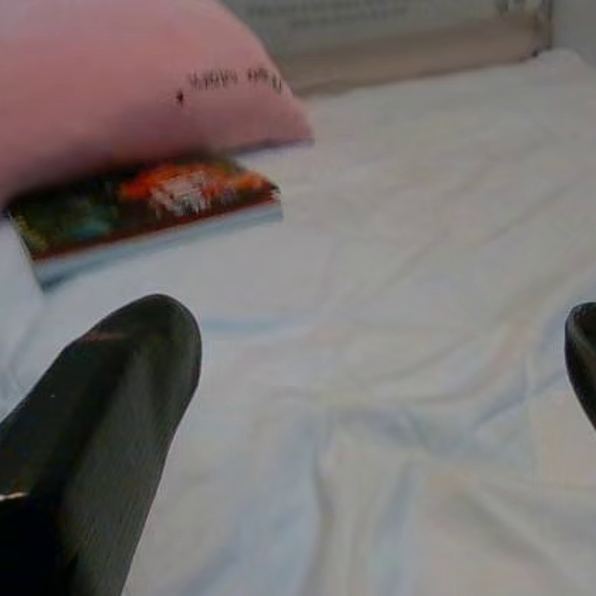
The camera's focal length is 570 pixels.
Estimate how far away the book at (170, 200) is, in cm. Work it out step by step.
Actual size ≈ 20.4 cm
Endpoints: (23, 243), (262, 174)
Size in pixels = sqrt((262 - 23)^2 + (243 - 174)^2) = 249 px
Distance = focal length * actual size / size in pixels = 570 * 20.4 / 249 = 46.7 cm
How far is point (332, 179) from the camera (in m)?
0.578
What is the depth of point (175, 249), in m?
0.450
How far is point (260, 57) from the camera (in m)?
0.620
